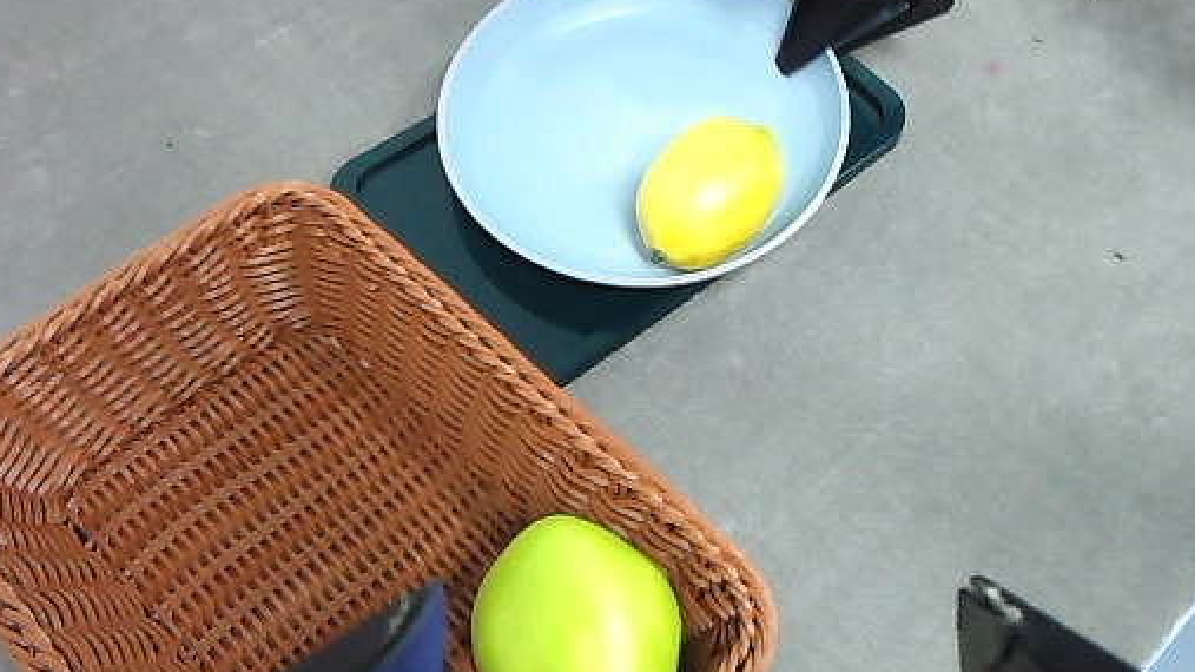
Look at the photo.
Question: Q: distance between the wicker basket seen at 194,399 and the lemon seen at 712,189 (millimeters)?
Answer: Approximately 242 mm.

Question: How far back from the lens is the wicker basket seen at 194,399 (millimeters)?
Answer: Roughly 461 mm from the viewpoint.

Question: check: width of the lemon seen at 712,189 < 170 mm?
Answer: Yes.

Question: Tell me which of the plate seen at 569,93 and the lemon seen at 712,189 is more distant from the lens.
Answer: The more distant is the plate.

